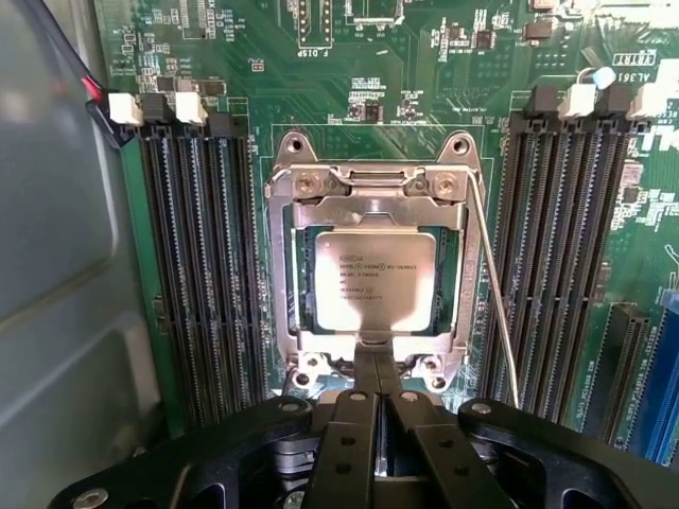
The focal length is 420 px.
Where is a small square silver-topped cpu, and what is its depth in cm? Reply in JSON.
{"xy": [373, 275], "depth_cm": 15.0}
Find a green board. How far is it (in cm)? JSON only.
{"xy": [447, 66], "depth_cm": 13.4}
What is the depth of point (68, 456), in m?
0.13
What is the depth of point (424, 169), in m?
0.14
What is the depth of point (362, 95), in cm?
13.8
